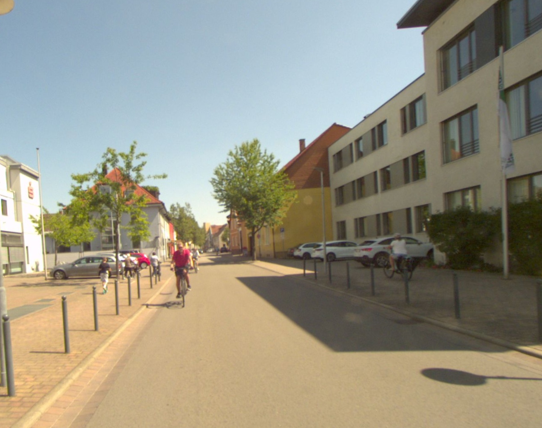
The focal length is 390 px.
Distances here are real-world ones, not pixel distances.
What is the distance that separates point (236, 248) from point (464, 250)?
5613cm

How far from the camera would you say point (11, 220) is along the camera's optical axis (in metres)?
27.1

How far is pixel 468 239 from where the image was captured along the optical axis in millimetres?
16366

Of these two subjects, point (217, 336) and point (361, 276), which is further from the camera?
point (361, 276)

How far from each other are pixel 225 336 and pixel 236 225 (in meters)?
63.8

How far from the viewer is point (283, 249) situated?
4093 centimetres

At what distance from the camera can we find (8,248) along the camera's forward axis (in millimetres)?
25882

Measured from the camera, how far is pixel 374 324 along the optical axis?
8.84 meters

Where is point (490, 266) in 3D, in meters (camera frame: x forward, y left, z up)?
(17.64, -8.18, -2.18)

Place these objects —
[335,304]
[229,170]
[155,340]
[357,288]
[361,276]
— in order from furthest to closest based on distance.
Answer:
[229,170] > [361,276] > [357,288] > [335,304] > [155,340]

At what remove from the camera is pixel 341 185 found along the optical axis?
39523mm

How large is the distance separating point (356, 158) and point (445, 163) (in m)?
16.1

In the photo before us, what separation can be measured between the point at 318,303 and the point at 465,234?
742 centimetres

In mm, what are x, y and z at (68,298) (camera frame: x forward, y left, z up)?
(13122, 7709, -3143)

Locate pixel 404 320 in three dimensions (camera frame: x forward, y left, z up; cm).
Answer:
(923, -274, -237)

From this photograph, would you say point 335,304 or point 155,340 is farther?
point 335,304

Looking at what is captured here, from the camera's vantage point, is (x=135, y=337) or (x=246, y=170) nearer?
(x=135, y=337)

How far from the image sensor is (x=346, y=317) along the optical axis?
9.67 m

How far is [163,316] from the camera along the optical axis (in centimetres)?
969

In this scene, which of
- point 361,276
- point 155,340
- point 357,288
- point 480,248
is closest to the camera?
point 155,340

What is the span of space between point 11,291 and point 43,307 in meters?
6.81

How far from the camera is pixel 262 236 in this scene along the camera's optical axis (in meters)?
48.3

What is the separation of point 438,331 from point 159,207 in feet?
135
